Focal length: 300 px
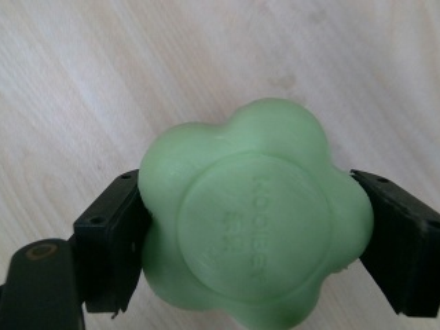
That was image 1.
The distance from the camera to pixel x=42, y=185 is 13.5 cm.
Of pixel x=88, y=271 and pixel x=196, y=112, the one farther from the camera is pixel x=196, y=112.
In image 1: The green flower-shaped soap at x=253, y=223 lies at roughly 6.8 cm from the camera.
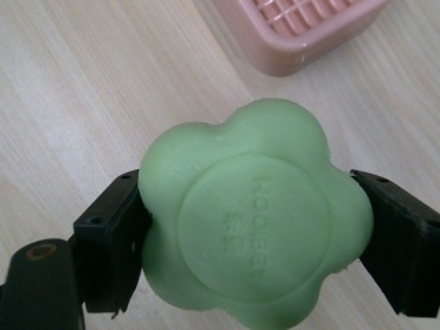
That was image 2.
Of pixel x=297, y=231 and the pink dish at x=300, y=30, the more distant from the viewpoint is the pink dish at x=300, y=30.
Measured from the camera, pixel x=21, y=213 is 17.6 cm away.
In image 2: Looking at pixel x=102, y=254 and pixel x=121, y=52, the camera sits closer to pixel x=102, y=254.
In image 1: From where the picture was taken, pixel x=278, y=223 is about 6.8 cm away.
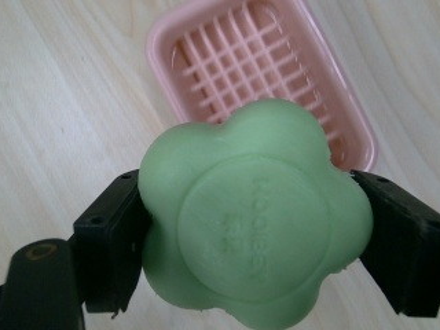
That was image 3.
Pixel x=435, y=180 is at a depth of 18.1 cm.
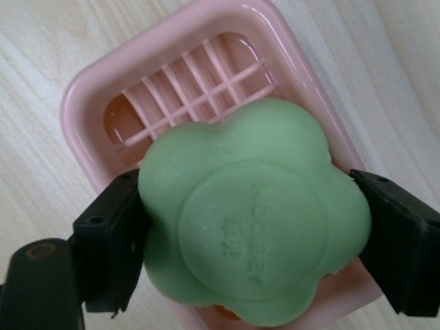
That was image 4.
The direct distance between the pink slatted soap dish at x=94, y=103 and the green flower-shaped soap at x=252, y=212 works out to 6.7 cm.
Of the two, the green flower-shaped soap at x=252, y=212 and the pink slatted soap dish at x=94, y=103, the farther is the pink slatted soap dish.
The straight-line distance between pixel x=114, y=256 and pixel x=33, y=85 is 10.4 cm.
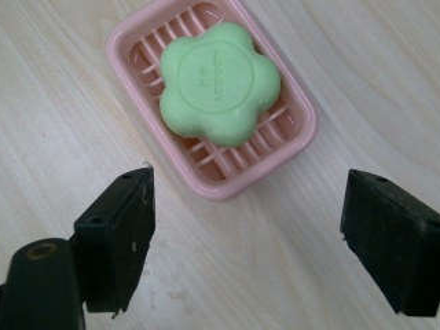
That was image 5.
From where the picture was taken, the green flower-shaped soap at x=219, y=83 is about 15.1 cm away.
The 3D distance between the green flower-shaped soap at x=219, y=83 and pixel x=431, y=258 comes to 11.5 cm.
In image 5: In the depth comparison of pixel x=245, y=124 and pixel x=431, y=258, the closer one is pixel x=431, y=258.
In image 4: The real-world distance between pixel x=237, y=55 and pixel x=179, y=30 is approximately 3.0 cm.
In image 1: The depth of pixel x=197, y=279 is 7.3 cm.
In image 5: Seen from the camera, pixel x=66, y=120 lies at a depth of 20.4 cm.
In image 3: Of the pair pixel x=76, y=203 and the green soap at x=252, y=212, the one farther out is pixel x=76, y=203.
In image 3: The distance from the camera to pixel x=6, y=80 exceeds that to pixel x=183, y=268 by 10.9 cm.
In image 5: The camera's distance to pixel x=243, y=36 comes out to 15.6 cm.
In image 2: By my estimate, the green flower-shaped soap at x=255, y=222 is 6.8 cm from the camera.
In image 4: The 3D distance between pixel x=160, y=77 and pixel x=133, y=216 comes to 6.0 cm.
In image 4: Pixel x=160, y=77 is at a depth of 11.4 cm.
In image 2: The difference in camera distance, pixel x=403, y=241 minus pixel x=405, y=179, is -10.5 cm.
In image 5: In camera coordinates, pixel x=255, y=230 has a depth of 19.3 cm.
